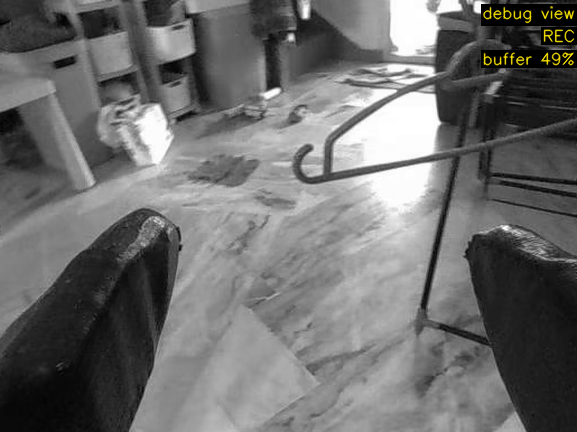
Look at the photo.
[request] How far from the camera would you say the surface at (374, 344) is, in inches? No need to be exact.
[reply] 43 inches.
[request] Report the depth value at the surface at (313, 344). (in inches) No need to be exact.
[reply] 43 inches.
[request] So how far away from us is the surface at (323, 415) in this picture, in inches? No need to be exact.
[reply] 37 inches.
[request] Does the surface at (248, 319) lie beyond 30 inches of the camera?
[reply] Yes.
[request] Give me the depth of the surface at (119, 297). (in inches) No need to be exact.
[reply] 3 inches.
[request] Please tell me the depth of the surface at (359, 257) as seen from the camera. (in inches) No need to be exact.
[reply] 53 inches.
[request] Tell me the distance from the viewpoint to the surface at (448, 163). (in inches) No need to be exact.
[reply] 70 inches.
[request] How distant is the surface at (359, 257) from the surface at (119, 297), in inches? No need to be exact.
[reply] 52 inches.
